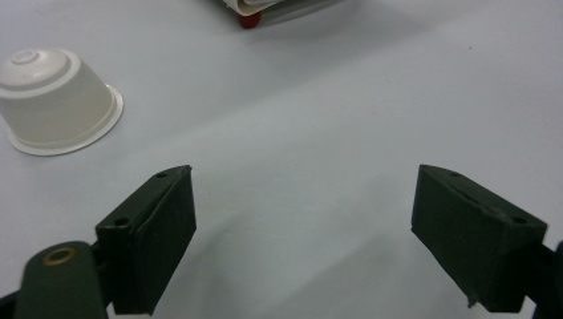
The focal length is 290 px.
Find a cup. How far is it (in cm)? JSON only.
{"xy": [56, 100], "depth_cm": 12.3}
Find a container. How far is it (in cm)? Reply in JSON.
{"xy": [248, 20], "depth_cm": 20.0}
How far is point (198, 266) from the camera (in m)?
0.105
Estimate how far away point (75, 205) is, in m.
0.119
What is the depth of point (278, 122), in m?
0.150
